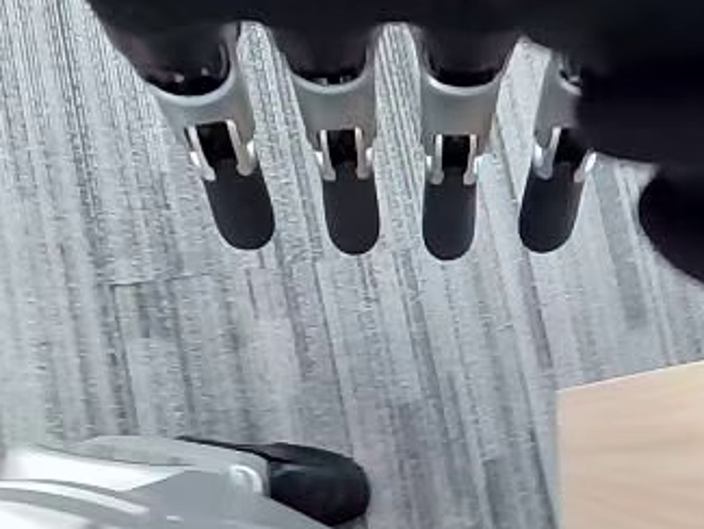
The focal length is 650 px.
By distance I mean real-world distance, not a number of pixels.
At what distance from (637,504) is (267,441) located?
1.056 feet

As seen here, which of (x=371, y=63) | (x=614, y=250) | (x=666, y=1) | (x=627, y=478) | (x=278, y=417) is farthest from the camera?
(x=614, y=250)

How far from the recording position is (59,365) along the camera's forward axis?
0.581 m

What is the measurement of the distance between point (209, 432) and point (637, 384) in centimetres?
36.6

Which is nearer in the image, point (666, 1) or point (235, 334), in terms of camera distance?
point (666, 1)

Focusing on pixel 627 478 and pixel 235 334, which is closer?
pixel 627 478

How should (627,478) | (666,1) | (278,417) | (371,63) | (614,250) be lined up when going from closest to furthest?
(666,1), (371,63), (627,478), (278,417), (614,250)

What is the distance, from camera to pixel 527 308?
2.213 ft

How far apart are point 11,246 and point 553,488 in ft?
1.781

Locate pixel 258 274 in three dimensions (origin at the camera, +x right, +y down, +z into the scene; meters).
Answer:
(-0.084, 0.011, 0.633)

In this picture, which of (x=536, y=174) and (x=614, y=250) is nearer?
(x=536, y=174)

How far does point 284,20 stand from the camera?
0.253ft

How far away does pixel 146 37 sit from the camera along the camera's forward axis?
0.298 feet

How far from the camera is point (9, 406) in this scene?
56.6cm

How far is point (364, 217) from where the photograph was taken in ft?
0.601

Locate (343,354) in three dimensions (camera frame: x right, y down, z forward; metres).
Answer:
(-0.007, 0.086, 0.627)

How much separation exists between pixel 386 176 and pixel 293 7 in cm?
61.4

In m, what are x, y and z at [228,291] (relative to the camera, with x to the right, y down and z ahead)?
(-0.110, 0.027, 0.623)

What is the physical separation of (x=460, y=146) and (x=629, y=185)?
0.651m

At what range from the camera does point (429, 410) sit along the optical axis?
0.626 meters

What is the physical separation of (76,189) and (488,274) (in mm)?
389

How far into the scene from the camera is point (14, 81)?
0.640m

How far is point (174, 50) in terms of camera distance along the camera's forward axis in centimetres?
10.8
